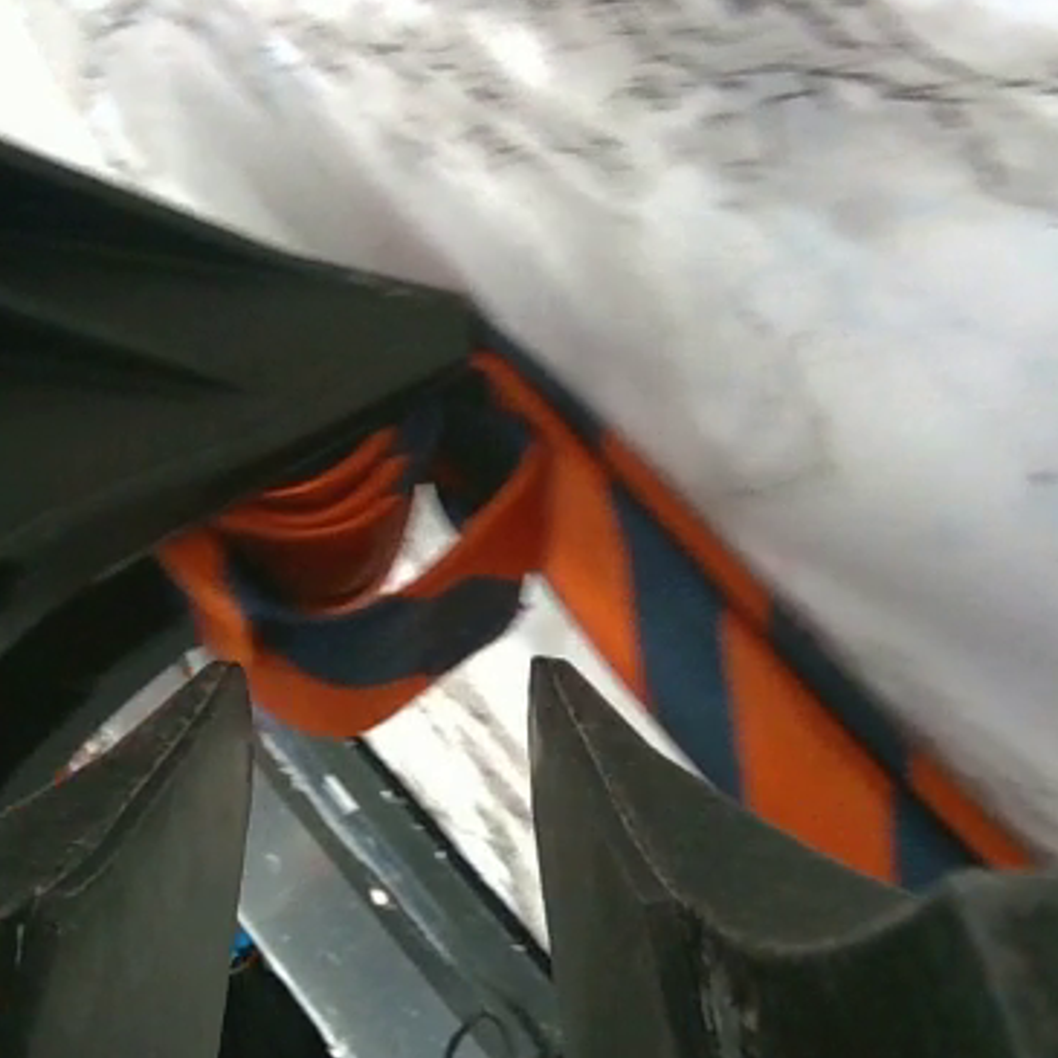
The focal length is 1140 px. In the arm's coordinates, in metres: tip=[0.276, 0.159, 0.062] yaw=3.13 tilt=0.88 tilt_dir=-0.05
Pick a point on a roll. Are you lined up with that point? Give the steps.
Roll: at (369, 592)
Going straight down, the gripper lands at: (621, 523)
Error right in the picture ~ -0.021 m
Error up in the picture ~ -0.010 m
Picture right, in the arm's axes = (cos(yaw), sin(yaw)) = (cos(3.13), sin(3.13)) = (-1.000, 0.012)
Picture up, in the arm's axes = (-sin(yaw), cos(yaw)) = (-0.012, -1.000)
Move = error right * picture right + error up * picture up = -0.021 * (-1.000, 0.012) + (-0.010) * (-0.012, -1.000) = (0.021, 0.010) m
Target = tip + move = (0.276, 0.159) + (0.021, 0.010) = (0.297, 0.169) m
Length of the move = sqrt(0.021**2 + 0.010**2) = 0.023 m
Lined up (within 0.02 m)? 0.023 >= 0.02, so no
